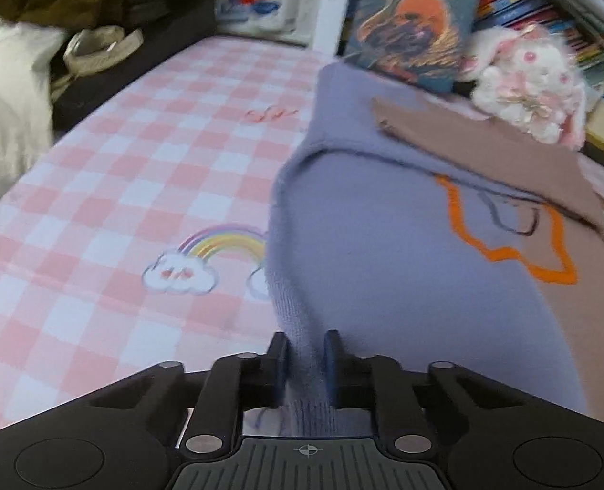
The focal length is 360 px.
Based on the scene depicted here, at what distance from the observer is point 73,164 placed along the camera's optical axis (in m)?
0.242

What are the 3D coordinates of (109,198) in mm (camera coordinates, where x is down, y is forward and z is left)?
(-34, 224, 136)

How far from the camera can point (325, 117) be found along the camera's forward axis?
0.311 m

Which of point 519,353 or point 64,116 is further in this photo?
point 64,116

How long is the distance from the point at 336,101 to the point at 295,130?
53mm

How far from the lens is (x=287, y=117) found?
333mm

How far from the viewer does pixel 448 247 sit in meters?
0.223

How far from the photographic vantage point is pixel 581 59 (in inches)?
17.90

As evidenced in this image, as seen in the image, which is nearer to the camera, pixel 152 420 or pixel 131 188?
pixel 152 420

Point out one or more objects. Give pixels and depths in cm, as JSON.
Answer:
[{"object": "knitted sweater", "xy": [404, 269], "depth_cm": 20.1}, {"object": "pink checked tablecloth", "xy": [118, 173], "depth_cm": 24.2}, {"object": "chair", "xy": [170, 28], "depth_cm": 38.8}]

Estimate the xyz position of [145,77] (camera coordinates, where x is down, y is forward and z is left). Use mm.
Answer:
(-200, 362, 186)

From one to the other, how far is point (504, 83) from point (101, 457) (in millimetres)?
573

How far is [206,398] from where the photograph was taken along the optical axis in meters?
0.075

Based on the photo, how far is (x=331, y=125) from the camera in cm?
30.1

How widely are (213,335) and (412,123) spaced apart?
0.273m

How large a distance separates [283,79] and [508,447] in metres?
0.429

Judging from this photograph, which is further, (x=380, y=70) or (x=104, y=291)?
(x=380, y=70)

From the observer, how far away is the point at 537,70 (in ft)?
1.262
